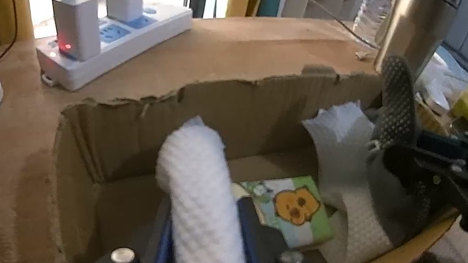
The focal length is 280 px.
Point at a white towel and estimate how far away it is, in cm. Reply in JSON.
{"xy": [191, 169], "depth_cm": 11.5}
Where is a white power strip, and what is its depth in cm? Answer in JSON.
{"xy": [161, 22], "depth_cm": 29.7}
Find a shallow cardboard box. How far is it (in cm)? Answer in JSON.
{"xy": [106, 194], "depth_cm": 16.8}
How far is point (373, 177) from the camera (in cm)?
16.1
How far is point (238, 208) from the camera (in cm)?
10.8
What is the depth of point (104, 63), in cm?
25.3
